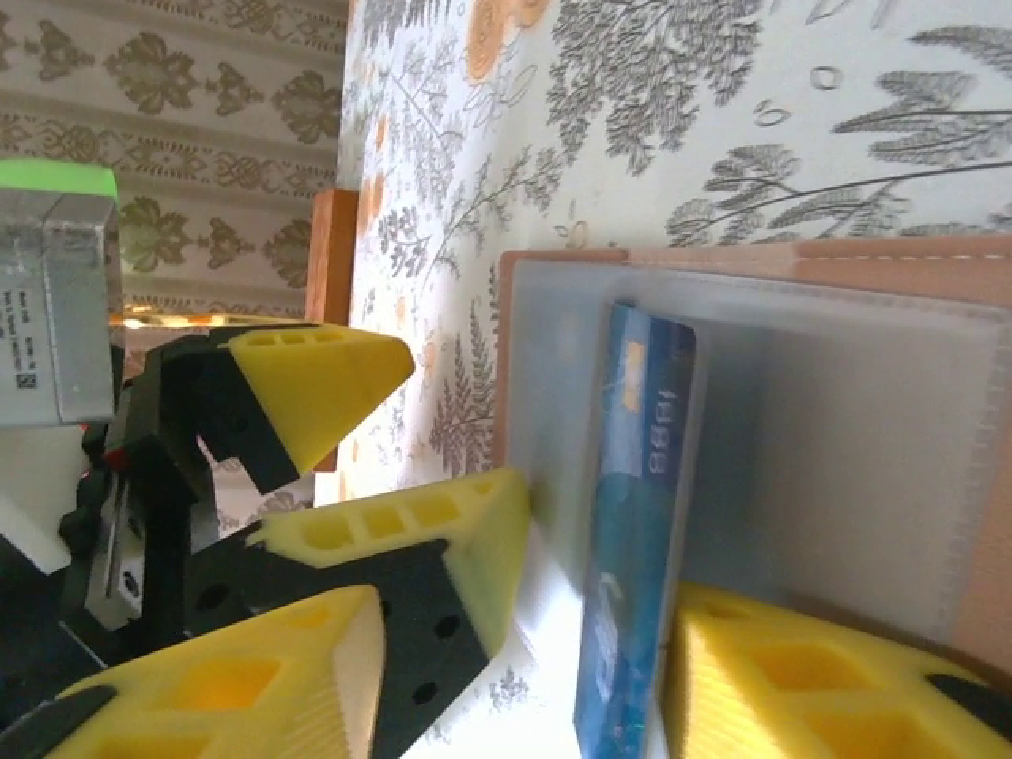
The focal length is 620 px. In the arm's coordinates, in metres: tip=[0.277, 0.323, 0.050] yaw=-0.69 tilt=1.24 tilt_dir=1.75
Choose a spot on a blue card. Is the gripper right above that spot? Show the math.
Blue card: at (639, 476)
Going straight down, the gripper lands at: (585, 608)
Error right in the image ≈ 0.016 m
Error up in the image ≈ 0.020 m
Image right, in the arm's axes = (cos(yaw), sin(yaw)) = (cos(-0.69), sin(-0.69)) = (0.771, -0.637)
Image up, in the arm's axes = (-sin(yaw), cos(yaw)) = (0.637, 0.771)
Move = error right * image right + error up * image up = 0.016 * (0.771, -0.637) + 0.020 * (0.637, 0.771) = (0.025, 0.005) m
Target = tip + move = (0.277, 0.323) + (0.025, 0.005) = (0.302, 0.328) m
Length of the move = sqrt(0.025^2 + 0.005^2) = 0.025 m
Lined up (within 0.02 m)? 0.025 >= 0.02, so no
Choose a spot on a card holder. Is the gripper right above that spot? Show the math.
Card holder: at (886, 260)
Going straight down, the gripper lands at: (585, 608)
Error right in the image ≈ 0.040 m
Error up in the image ≈ 0.047 m
Image right, in the arm's axes = (cos(yaw), sin(yaw)) = (cos(-0.69), sin(-0.69)) = (0.771, -0.637)
Image up, in the arm's axes = (-sin(yaw), cos(yaw)) = (0.637, 0.771)
Move = error right * image right + error up * image up = 0.040 * (0.771, -0.637) + 0.047 * (0.637, 0.771) = (0.061, 0.011) m
Target = tip + move = (0.277, 0.323) + (0.061, 0.011) = (0.338, 0.334) m
Length of the move = sqrt(0.061^2 + 0.011^2) = 0.062 m
Lined up (within 0.02 m)? 0.062 >= 0.02, so no
